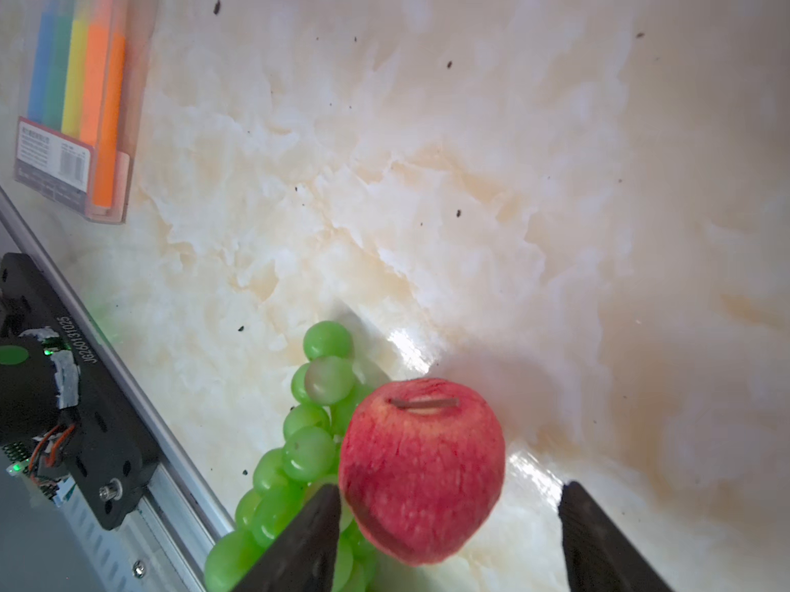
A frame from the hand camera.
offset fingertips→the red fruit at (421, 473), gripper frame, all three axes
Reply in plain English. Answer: That's 0.6 cm left, 0.9 cm up and 0.2 cm forward.
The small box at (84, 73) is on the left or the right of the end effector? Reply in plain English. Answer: Hmm, left.
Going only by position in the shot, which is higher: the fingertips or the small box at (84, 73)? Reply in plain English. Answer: In the shot, the small box at (84, 73) appears higher than the fingertips.
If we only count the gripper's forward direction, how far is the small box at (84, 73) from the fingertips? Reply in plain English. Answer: Around 17.3 cm to go.
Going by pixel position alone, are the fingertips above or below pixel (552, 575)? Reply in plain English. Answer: The fingertips appear above pixel (552, 575) in the frame.
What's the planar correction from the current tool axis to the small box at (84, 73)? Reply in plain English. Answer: The alignment correction needed for the small box at (84, 73) in the gripper frame is 20.5 cm left and 11.1 cm up.
